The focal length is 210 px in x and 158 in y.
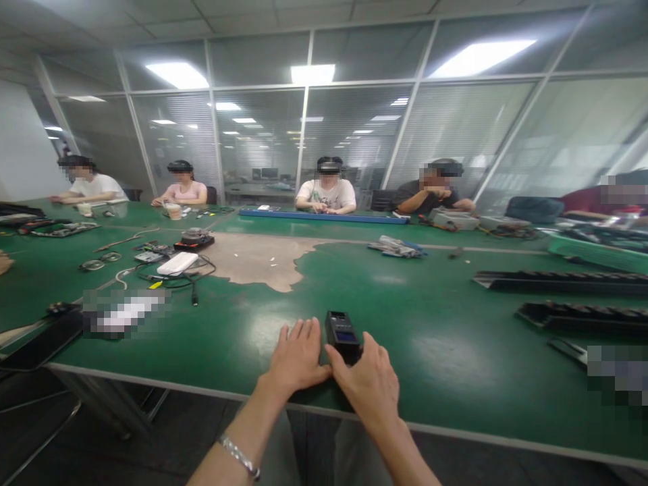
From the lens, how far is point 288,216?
144.2 centimetres

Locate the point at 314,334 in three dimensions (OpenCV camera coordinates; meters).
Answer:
(-0.023, 0.239, 0.426)

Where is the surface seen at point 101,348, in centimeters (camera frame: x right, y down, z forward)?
(-43.0, 27.6, 31.2)

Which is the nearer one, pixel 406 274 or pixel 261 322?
pixel 261 322

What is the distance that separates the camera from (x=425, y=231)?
5.334ft

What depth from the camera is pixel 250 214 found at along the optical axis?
1.43m

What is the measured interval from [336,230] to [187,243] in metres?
1.14

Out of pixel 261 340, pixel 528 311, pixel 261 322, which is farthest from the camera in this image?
pixel 528 311

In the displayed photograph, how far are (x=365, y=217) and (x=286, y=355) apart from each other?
4.555 feet

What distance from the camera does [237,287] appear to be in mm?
577

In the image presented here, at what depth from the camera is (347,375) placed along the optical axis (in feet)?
1.12

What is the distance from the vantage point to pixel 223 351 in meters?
0.37

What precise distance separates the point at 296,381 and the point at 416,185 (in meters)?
2.15

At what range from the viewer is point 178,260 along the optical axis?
2.030 feet

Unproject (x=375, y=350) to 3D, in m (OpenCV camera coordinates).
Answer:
(0.081, 0.238, 0.386)

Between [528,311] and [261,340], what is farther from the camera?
[528,311]

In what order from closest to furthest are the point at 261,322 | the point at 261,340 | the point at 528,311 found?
the point at 261,340, the point at 261,322, the point at 528,311

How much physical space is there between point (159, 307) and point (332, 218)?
4.240 feet

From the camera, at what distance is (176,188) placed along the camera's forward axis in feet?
6.73

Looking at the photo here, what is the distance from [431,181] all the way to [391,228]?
0.79m

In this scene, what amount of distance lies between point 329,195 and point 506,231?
3.973 feet

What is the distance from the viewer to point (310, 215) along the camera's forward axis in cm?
148.1
